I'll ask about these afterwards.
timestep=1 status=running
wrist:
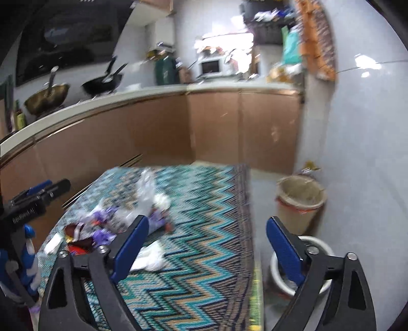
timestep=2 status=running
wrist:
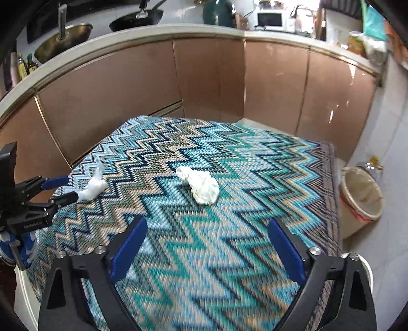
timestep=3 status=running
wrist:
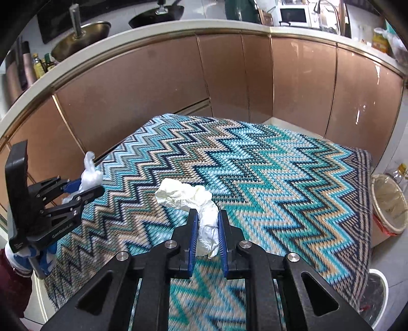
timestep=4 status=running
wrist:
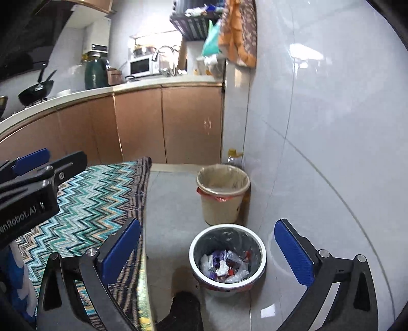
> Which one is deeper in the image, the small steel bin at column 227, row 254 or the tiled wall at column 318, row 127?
the small steel bin
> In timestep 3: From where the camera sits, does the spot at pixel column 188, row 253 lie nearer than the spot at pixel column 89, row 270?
yes
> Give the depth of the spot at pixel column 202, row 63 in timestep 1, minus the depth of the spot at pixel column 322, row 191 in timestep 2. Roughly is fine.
1271 mm
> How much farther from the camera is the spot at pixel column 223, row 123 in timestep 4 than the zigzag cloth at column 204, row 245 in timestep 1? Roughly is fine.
740 mm
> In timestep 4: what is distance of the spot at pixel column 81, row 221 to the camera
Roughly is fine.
around 273 mm
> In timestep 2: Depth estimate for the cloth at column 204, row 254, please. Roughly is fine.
around 176 mm
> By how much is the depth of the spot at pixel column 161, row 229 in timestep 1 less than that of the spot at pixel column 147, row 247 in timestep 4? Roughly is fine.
392 mm
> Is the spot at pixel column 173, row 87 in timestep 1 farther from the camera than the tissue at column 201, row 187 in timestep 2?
yes
